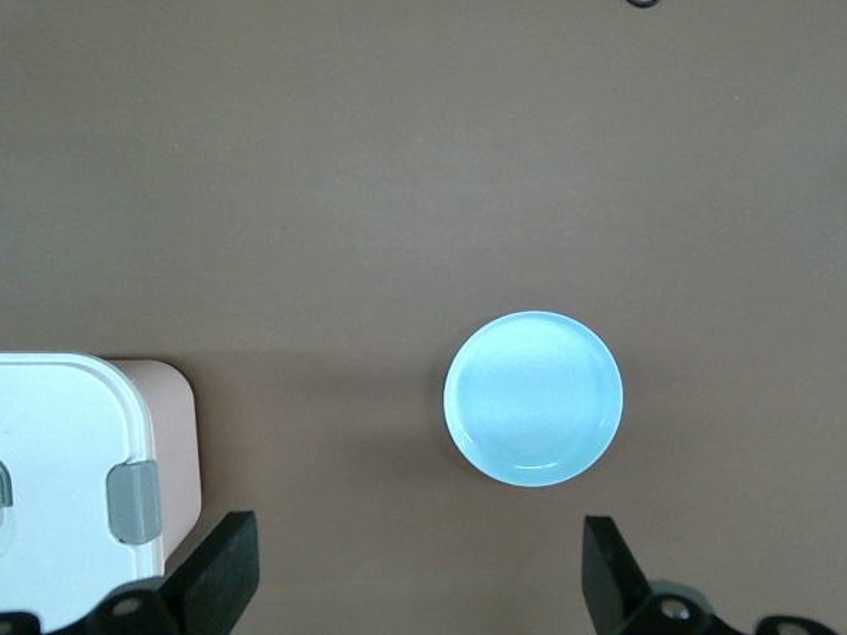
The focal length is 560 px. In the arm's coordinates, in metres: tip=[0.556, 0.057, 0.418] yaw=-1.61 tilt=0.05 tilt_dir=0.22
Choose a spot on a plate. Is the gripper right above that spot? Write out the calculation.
Plate: pixel (534, 381)
Going straight down, the gripper lands at: (453, 355)
Offset right in the picture ~ 0.084 m
Offset up in the picture ~ -0.029 m
Picture right, in the arm's axes = (cos(yaw), sin(yaw)) = (cos(-1.61), sin(-1.61)) = (-0.039, -0.999)
Picture up, in the arm's axes = (-sin(yaw), cos(yaw)) = (0.999, -0.039)
Move = offset right * picture right + offset up * picture up = 0.084 * (-0.039, -0.999) + (-0.029) * (0.999, -0.039) = (-0.032, -0.083) m
Target = tip + move = (0.556, 0.057) + (-0.032, -0.083) = (0.524, -0.026) m
Length of the move = sqrt((-0.032)**2 + (-0.083)**2) = 0.089 m
Lined up (within 0.02 m)? 0.089 >= 0.02, so no
